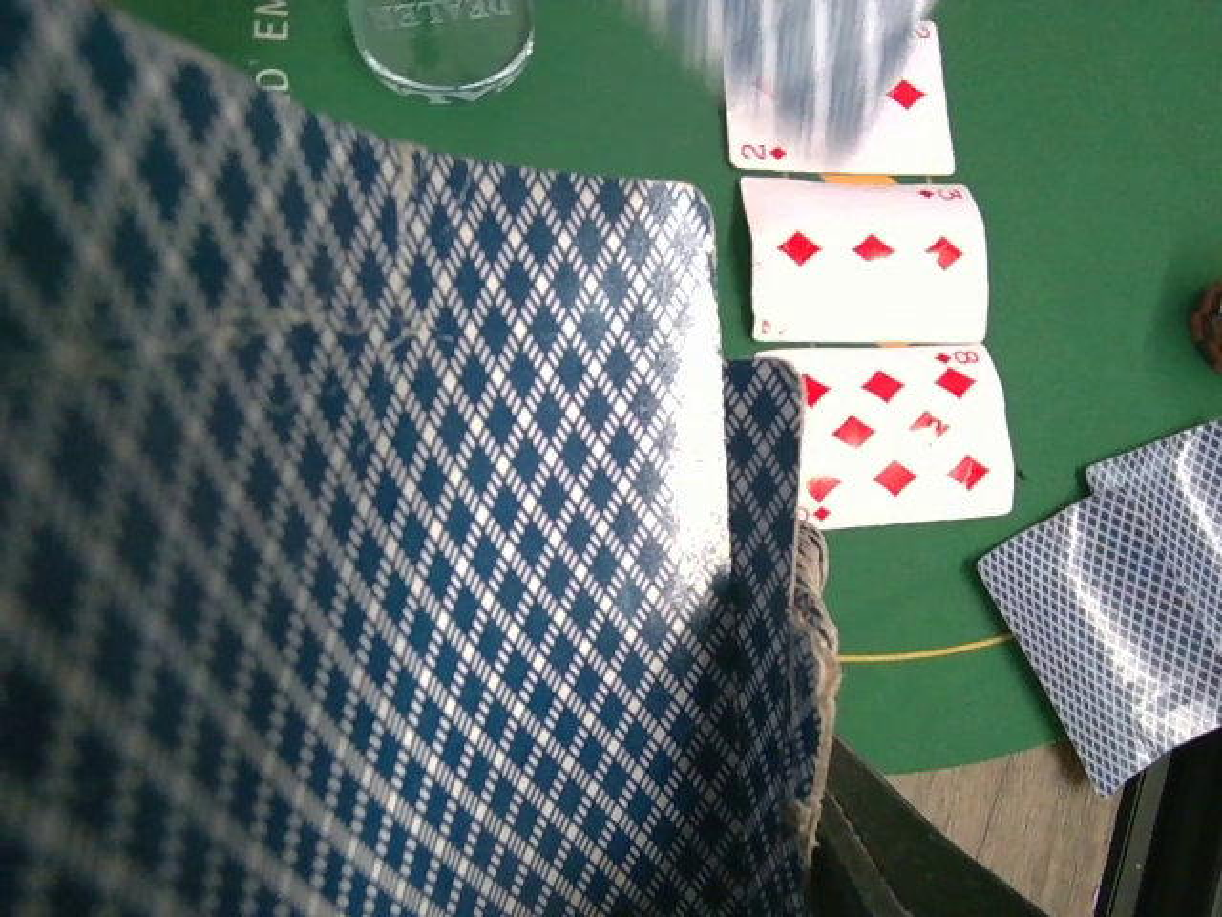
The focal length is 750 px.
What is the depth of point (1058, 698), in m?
0.24
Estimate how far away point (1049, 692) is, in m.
0.23
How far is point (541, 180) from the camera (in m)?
0.05
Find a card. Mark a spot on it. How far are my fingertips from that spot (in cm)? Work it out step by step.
Where the fingertips would meet: pixel (623, 737), depth ≈ 9.5 cm
Card: pixel (854, 262), depth ≈ 24.9 cm
Ahead = object depth - fingertip depth = 24.9 - 9.5 = 15.4 cm
Right of the fingertips ≈ 7.8 cm
Down from the fingertips ≈ -10.2 cm
Straight-line distance = √(ahead² + right² + down²) = √(15.4² + 7.8² + (-10.2)²) = 20.1 cm
